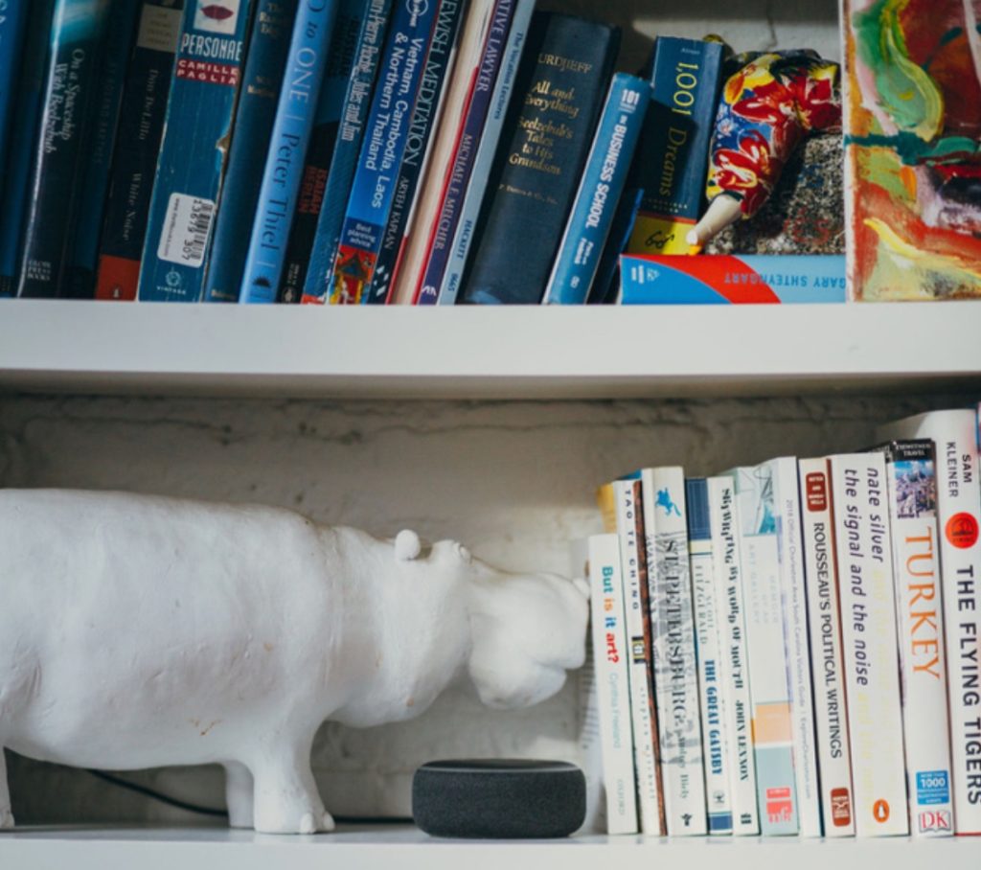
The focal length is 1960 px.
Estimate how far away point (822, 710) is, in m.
1.212
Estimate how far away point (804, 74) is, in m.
1.281
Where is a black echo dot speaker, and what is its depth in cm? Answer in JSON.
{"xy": [498, 797], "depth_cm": 121.7}
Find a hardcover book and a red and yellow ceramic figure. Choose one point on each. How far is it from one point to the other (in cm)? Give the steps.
Hardcover book: at (921, 633), depth ≈ 120.9 cm
Red and yellow ceramic figure: at (764, 129), depth ≈ 127.4 cm
Gap across the image ≈ 33.3 cm
Depth gap = 127.4 − 120.9 = 6.5 cm
Straight-line distance = √(gap across the image² + depth gap²) = √(33.3² + 6.5²) = 33.9 cm
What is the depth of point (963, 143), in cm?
122.8
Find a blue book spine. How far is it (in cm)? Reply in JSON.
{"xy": [599, 191], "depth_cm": 124.4}
